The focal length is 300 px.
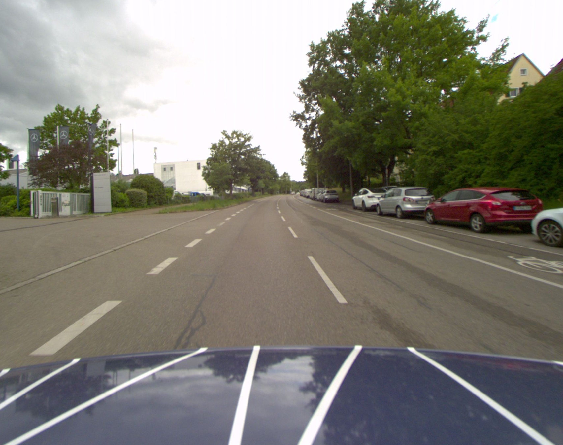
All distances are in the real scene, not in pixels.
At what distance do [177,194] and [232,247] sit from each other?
104 ft

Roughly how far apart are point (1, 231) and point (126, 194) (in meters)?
13.1

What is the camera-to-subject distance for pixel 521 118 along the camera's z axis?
1209 cm

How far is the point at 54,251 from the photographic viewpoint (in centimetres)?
861

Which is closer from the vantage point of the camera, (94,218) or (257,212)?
(94,218)

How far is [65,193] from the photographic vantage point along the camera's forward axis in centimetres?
2108

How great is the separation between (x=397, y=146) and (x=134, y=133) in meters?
28.3

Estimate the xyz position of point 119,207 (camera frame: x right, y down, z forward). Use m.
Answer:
(-13.61, -1.25, 23.98)

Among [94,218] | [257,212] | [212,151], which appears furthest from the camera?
[212,151]

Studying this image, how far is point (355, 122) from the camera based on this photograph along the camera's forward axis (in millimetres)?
25400

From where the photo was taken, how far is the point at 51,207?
65.4 ft

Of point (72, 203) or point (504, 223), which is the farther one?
point (72, 203)

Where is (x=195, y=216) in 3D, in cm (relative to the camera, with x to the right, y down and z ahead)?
(-611, -42, 2057)

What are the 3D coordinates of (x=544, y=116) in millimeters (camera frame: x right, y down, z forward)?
(8849, -3627, 10691)

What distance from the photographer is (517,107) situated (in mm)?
13135

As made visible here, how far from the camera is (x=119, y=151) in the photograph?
1352 inches

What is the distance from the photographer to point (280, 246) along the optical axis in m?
9.04

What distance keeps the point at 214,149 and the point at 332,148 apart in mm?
27507

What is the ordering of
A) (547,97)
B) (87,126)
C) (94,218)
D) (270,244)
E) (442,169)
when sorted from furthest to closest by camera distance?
(87,126) → (94,218) → (442,169) → (547,97) → (270,244)

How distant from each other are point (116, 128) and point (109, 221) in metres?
20.7

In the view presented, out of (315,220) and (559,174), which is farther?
(315,220)

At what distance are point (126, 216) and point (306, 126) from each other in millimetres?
23470

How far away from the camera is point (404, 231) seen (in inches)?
460
